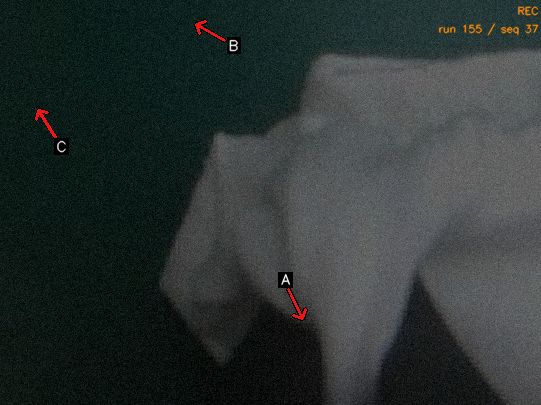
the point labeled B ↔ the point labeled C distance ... 3 cm
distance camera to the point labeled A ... 10 cm
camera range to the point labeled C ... 17 cm
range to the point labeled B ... 17 cm
